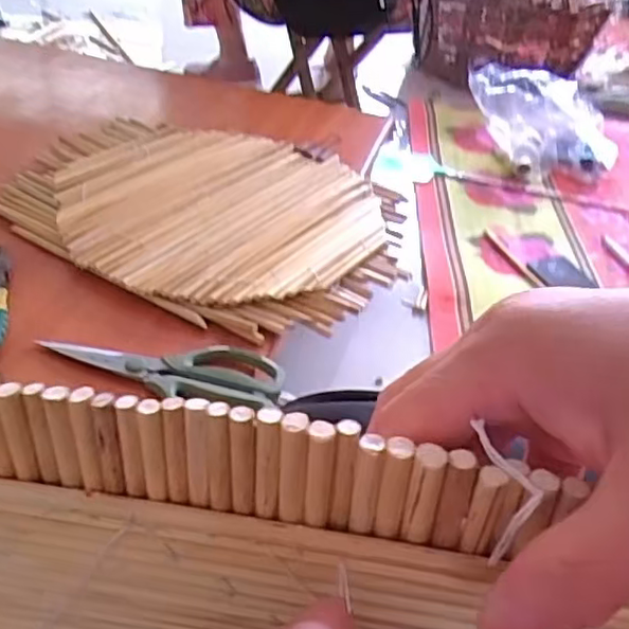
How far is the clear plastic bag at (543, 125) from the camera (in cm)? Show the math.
Opposite edges: (470, 73), (615, 162)
True size ≈ 33.6 cm
Size in the image = √((615 − 470)² + (162 − 73)²) = 170 px
Focal length ≈ 680 px
Distance = focal length × true size ÷ size in the image = 680 × 33.6 ÷ 170 = 134.4 cm
